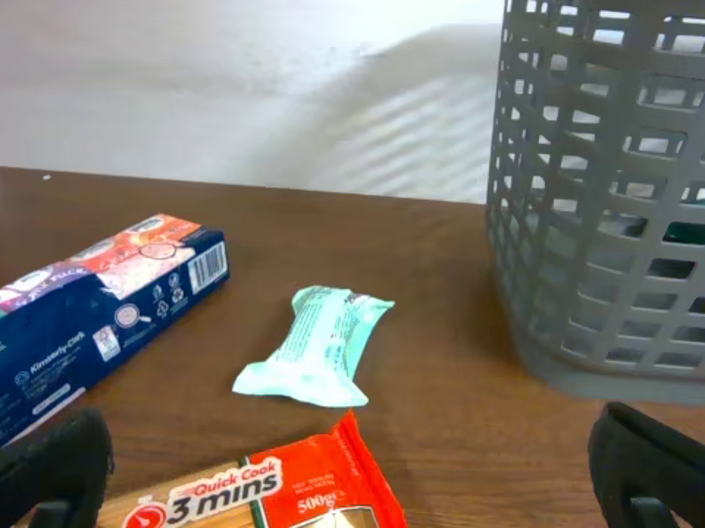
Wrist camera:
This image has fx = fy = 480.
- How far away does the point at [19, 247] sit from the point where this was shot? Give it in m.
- Approx. 0.469 m.
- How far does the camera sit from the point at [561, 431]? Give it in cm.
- Approx. 30.5 cm.
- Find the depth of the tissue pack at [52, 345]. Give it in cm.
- Approx. 29.1 cm.
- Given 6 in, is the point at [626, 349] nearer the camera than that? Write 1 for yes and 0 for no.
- 0
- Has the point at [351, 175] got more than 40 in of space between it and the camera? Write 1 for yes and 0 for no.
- 0
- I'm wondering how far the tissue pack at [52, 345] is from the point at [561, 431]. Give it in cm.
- Approx. 32.4 cm.
